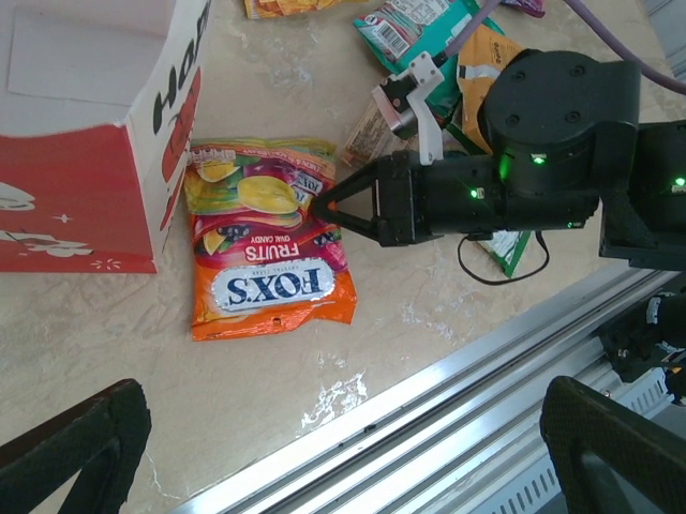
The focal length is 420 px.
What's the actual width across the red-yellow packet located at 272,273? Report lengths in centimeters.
I'd say 11.9 centimeters.
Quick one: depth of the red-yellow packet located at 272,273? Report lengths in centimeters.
Roughly 33.2 centimeters.
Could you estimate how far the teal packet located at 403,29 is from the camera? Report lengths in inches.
Looks like 16.0 inches.
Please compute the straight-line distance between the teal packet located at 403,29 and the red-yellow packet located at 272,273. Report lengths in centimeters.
Roughly 27.3 centimeters.
